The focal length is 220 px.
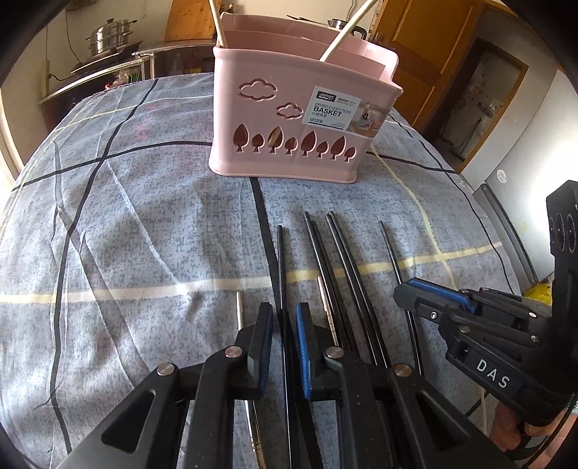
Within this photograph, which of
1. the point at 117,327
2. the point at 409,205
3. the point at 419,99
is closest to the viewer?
the point at 117,327

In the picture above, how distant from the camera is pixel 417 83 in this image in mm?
1003

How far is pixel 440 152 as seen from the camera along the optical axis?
7.677 feet

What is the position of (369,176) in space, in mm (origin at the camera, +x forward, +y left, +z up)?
(225, -92, 85)

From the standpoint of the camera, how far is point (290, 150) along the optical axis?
0.175 metres

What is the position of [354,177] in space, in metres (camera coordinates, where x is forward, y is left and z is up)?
(0.213, -0.070, 0.078)

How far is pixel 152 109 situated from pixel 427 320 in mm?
407

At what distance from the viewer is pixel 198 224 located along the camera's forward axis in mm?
145

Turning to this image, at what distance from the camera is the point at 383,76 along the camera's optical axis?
140mm

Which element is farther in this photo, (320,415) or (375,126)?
(375,126)

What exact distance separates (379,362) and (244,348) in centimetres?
9.2

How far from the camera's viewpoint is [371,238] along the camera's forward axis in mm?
175

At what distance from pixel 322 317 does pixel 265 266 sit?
49 millimetres

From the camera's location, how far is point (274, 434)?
3.58 inches

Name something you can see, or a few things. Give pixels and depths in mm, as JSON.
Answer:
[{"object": "metal chopstick", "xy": [327, 310], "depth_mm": 135}, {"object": "tabletop", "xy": [126, 223], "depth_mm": 132}, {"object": "outermost black chopstick", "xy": [392, 253], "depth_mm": 170}, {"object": "pink basket", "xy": [289, 119], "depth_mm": 147}]

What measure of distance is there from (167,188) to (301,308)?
13.9 cm

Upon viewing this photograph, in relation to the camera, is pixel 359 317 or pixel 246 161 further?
pixel 246 161

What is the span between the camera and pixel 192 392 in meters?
0.063
